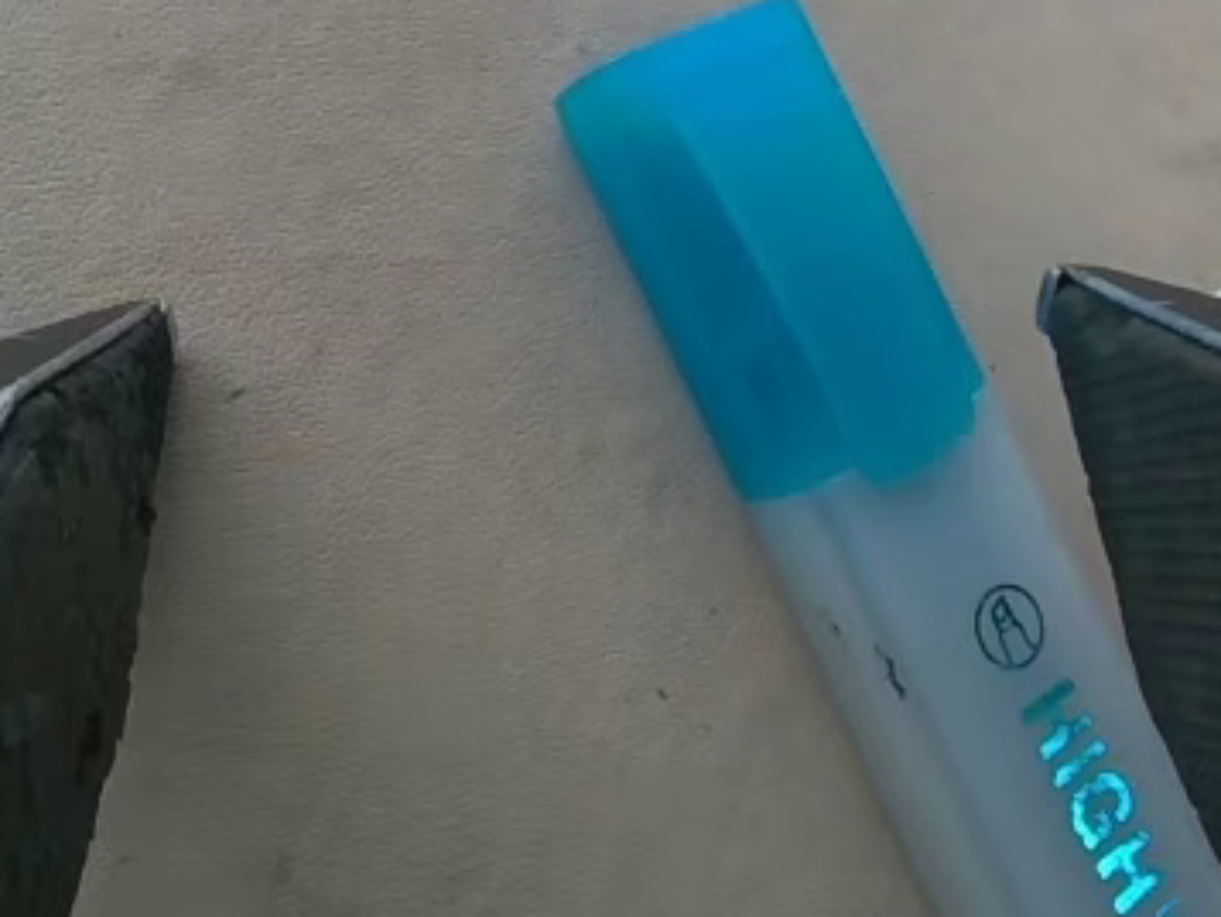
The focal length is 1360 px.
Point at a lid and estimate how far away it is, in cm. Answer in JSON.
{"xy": [737, 176], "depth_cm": 10.7}
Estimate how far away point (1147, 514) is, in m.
0.086
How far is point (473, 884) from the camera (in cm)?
9.9
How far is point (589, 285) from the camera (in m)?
0.114
